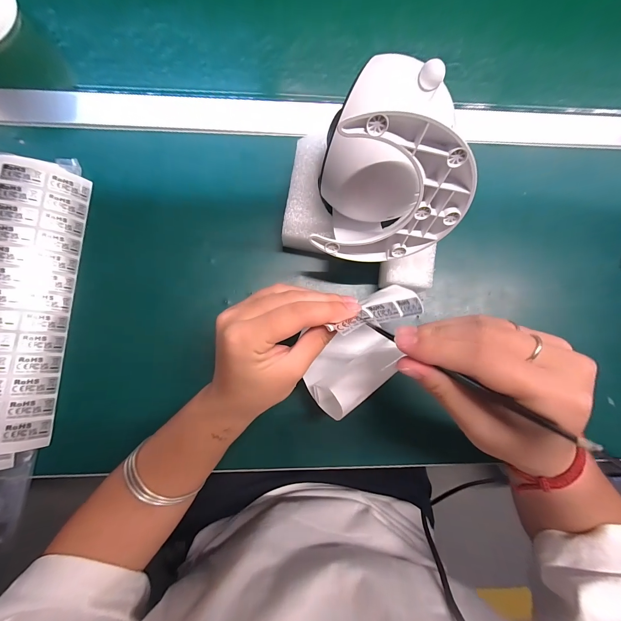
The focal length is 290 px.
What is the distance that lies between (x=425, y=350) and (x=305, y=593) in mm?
207

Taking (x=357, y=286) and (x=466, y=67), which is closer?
(x=357, y=286)

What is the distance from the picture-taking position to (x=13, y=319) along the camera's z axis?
0.257m

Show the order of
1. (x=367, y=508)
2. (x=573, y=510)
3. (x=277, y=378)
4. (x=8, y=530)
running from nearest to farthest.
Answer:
(x=277, y=378)
(x=573, y=510)
(x=8, y=530)
(x=367, y=508)

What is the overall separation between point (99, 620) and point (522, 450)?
11.75 inches

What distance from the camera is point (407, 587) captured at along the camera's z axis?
220 millimetres

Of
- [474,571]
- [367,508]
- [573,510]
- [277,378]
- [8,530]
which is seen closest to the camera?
[277,378]

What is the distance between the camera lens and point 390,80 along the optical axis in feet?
0.661

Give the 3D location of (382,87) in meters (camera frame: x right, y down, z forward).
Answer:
(0.049, -0.152, 0.201)

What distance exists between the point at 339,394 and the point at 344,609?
147 mm

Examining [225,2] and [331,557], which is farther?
[225,2]

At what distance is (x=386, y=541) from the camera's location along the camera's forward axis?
30.5cm

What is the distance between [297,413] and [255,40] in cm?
42.5

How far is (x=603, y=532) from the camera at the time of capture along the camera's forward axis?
212mm

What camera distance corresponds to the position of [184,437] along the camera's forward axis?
0.711 feet

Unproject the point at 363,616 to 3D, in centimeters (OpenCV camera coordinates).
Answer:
(3.6, 20.9, 20.1)

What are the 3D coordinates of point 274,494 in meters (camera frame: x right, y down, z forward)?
(-0.050, 0.257, 0.410)

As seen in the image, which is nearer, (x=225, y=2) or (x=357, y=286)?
(x=357, y=286)

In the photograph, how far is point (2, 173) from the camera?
0.267 metres

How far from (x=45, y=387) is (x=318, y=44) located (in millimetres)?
463

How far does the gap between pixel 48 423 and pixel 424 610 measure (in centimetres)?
34.1

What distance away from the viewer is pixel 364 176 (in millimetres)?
215

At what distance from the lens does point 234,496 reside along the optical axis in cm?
47.4
